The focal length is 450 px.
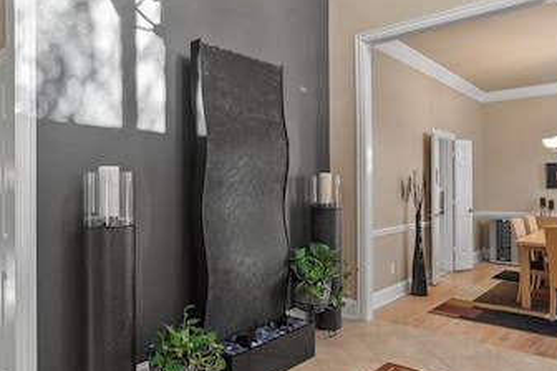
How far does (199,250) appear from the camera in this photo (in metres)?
2.81

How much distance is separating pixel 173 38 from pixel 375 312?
322cm

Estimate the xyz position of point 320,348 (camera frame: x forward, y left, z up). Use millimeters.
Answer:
(3447, -301, -1230)

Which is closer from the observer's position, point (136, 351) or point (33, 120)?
point (33, 120)

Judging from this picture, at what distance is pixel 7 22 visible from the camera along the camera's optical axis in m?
2.08

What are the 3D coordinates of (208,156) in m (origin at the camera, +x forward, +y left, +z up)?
(2.81, 0.45, 0.18)

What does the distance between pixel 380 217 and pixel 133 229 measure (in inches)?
131

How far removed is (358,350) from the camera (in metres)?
3.44

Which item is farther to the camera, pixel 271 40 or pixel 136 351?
pixel 271 40

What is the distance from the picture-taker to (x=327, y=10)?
4.39 m

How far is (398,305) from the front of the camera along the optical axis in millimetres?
4894

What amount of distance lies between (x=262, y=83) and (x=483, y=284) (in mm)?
4298

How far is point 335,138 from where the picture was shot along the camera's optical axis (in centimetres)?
437

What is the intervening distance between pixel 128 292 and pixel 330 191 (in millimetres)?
2105

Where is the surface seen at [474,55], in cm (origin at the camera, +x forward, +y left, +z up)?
(609, -248, 166)

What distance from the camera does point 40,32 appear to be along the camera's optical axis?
2135mm

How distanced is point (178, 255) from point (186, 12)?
1.60 metres

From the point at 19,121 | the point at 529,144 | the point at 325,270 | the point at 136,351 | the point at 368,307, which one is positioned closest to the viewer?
the point at 19,121

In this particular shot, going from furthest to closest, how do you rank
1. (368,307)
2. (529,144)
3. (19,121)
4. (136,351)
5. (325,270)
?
(529,144)
(368,307)
(325,270)
(136,351)
(19,121)

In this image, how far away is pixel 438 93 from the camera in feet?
21.8

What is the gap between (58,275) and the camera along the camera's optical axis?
2209 mm

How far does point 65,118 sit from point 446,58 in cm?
527
